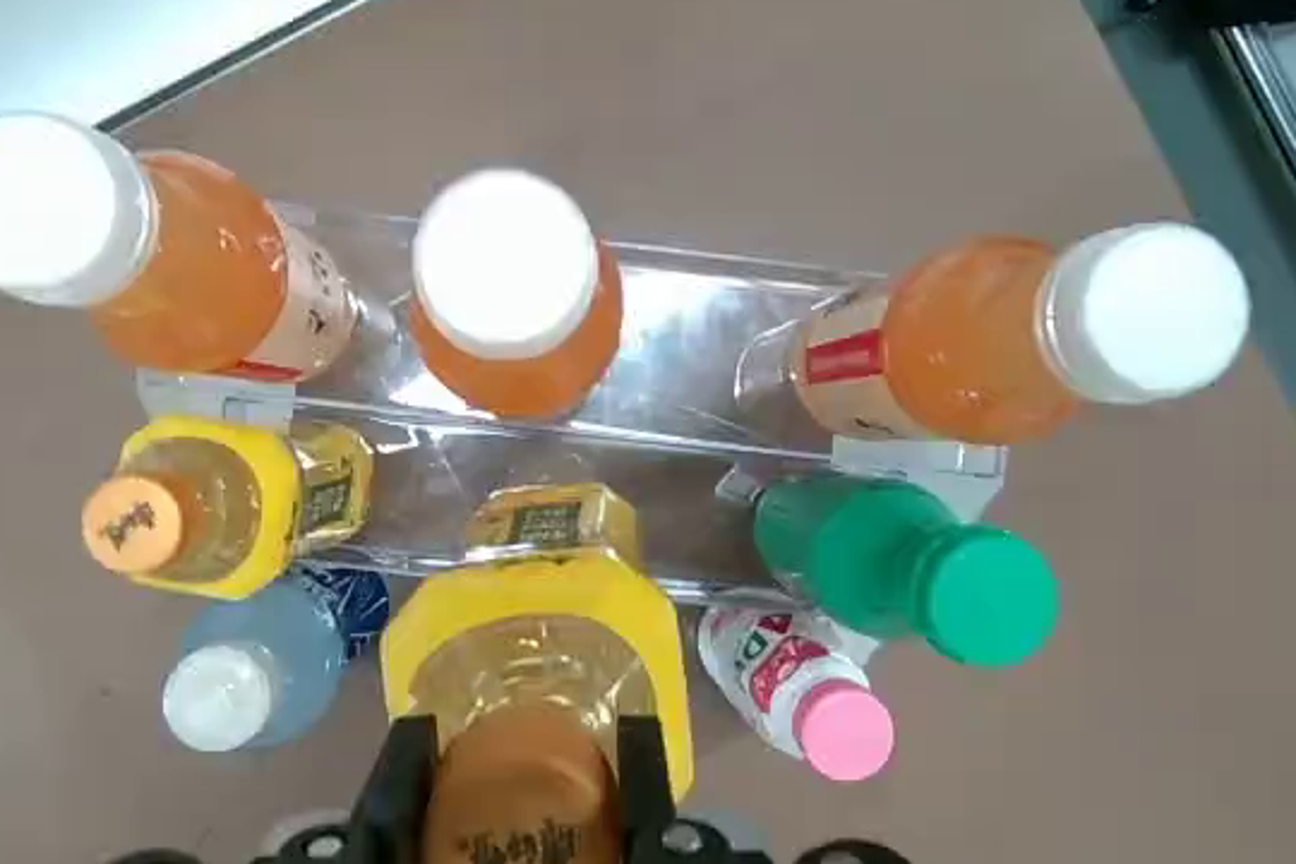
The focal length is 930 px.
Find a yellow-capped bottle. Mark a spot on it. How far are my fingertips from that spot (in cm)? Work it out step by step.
Where the fingertips would meet: pixel (533, 754), depth ≈ 15.6 cm
Yellow-capped bottle: pixel (205, 510), depth ≈ 28.0 cm
Forward = object depth − fingertip depth = 28.0 − 15.6 = 12.4 cm
Right of the fingertips ≈ -10.6 cm
Down from the fingertips ≈ -3.0 cm
Total distance = √(forward² + right² + down²) = √(12.4² + (-10.6)² + (-3.0)²) = 16.6 cm
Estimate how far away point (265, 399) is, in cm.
36.9
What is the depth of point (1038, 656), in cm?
59.1
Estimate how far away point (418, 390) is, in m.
0.384
